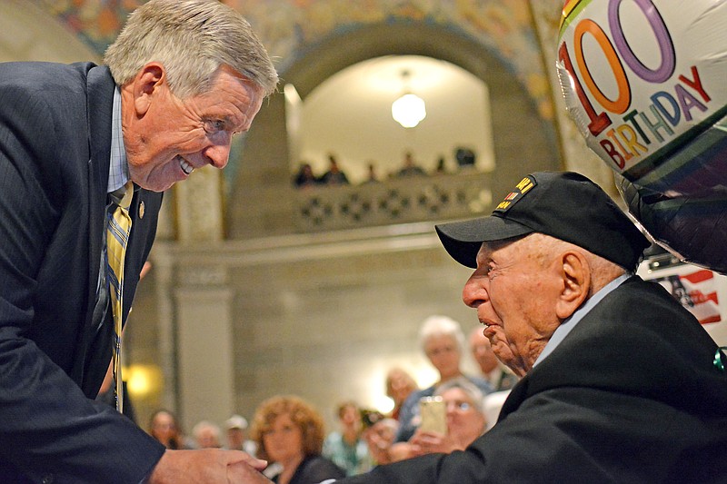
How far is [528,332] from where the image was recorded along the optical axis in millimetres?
2184

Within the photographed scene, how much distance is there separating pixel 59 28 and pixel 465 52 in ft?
19.4

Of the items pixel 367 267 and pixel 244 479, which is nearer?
pixel 244 479

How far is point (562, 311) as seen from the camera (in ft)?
7.04

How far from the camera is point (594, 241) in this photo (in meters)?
2.15

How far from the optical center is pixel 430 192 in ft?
50.5

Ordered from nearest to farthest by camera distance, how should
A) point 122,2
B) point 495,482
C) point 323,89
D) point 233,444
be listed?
1. point 495,482
2. point 233,444
3. point 122,2
4. point 323,89

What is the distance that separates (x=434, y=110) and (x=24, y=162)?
58.1 ft

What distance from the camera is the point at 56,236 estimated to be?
217cm

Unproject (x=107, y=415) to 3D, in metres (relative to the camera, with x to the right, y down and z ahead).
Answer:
(-0.54, 0.37, 2.09)

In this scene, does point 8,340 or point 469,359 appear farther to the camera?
point 469,359

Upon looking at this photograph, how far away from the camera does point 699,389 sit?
188cm

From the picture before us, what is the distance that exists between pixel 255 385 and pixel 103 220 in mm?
12331

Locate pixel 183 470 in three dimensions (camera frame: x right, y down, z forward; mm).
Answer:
(-382, 485, 2104)

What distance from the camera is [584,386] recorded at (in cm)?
188

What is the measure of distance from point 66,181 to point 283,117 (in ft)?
43.2

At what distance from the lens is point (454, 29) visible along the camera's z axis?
49.4ft

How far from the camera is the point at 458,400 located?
453 cm

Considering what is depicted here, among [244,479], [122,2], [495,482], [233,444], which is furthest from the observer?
[122,2]

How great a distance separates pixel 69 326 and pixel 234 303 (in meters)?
12.4

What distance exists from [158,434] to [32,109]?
6.41m

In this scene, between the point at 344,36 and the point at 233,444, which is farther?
the point at 344,36

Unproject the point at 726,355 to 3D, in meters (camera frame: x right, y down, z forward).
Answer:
(0.82, 0.26, 2.24)
